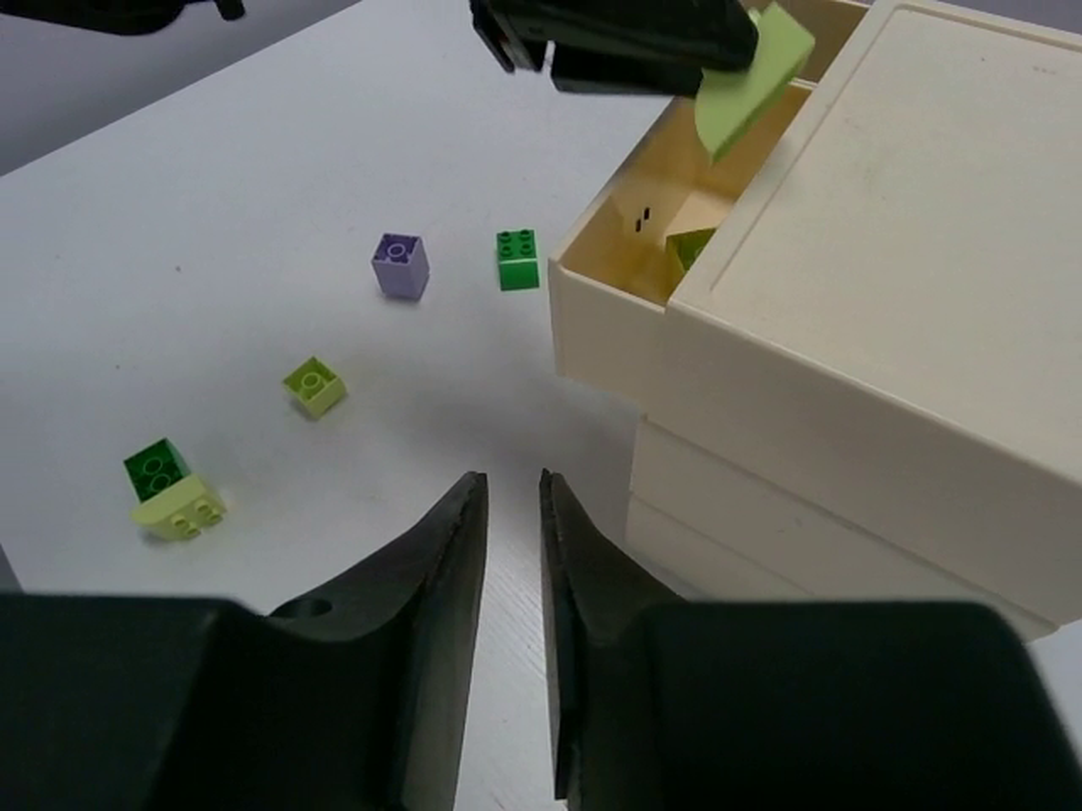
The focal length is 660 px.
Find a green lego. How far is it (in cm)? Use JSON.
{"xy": [516, 245], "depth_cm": 54.1}
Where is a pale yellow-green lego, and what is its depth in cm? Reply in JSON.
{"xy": [186, 507], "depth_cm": 42.7}
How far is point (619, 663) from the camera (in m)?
0.038
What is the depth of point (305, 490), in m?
0.459
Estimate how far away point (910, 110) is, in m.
0.269
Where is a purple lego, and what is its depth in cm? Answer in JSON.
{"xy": [399, 262], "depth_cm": 51.7}
